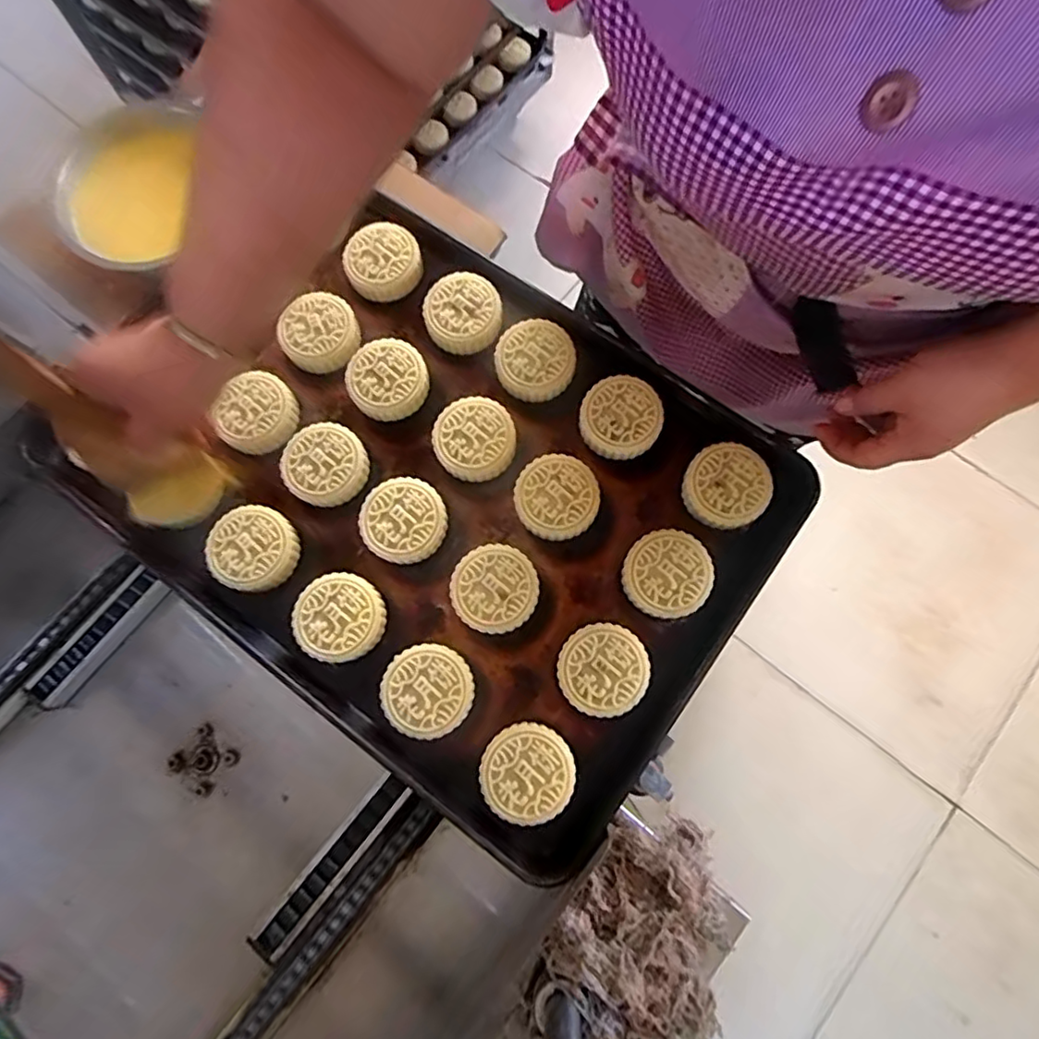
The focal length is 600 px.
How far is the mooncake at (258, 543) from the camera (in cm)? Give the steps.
Edge pixels: (204, 548), (301, 548)
Actual size ≈ 8.3 cm
Apparent size = 301 - 204 = 97 px
Depth = focal length * actual size / apparent size = 600 * 8.3 / 97 = 51.3 cm
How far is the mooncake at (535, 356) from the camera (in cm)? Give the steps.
Edge pixels: (534, 318), (534, 403)
Actual size ≈ 7.8 cm
Apparent size = 403 - 318 = 85 px
Depth = focal length * actual size / apparent size = 600 * 7.8 / 85 = 55.1 cm
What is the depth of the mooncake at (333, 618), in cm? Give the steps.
Edge pixels: (290, 616), (387, 616)
Actual size ≈ 8.0 cm
Apparent size = 387 - 290 = 97 px
Depth = focal length * actual size / apparent size = 600 * 8.0 / 97 = 49.5 cm
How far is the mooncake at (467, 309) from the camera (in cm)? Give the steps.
Edge pixels: (462, 271), (462, 355)
Actual size ≈ 7.8 cm
Apparent size = 355 - 271 = 84 px
Depth = focal length * actual size / apparent size = 600 * 7.8 / 84 = 55.7 cm
